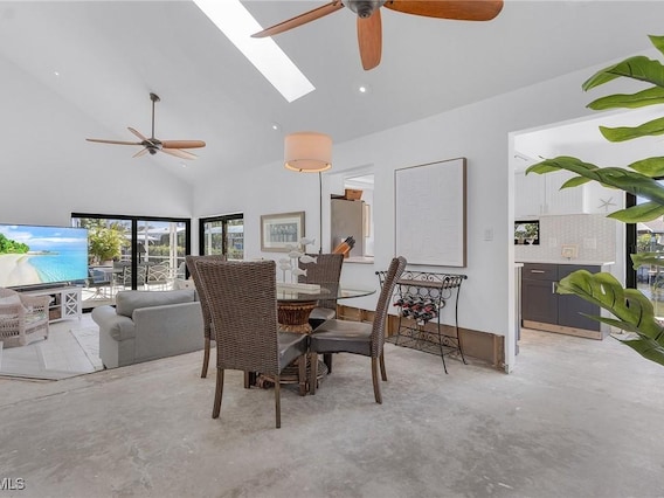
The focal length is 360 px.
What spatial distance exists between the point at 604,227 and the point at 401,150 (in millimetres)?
2963

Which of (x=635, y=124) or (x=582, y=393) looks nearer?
(x=582, y=393)

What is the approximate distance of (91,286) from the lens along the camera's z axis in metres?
6.81

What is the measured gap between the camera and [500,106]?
3.29 metres

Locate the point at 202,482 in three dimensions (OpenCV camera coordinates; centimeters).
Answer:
(-61, 110, 169)

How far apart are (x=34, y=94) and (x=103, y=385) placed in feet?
18.3

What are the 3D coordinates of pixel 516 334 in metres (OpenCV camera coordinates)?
(1.76, 0.82, 3.56)

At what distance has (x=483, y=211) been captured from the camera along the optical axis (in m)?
3.46

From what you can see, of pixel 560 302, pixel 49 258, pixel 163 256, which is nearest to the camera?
pixel 560 302

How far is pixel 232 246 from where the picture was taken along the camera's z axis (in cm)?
740

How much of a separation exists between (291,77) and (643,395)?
4436mm

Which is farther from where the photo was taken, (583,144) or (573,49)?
(583,144)

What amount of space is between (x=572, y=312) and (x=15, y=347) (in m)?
6.82

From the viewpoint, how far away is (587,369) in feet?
11.2

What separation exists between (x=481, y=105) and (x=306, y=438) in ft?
10.3

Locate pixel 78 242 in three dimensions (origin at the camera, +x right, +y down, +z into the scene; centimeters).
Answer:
(-431, -11, 603)

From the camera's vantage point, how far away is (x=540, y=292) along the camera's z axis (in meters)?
4.93

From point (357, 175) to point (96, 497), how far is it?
4322 mm

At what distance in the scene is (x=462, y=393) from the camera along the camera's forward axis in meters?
2.79

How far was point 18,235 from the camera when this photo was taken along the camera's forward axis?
5.35 m

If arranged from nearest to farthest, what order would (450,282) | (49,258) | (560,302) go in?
(450,282)
(560,302)
(49,258)

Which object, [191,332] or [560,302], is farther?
[560,302]

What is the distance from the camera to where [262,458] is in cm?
188
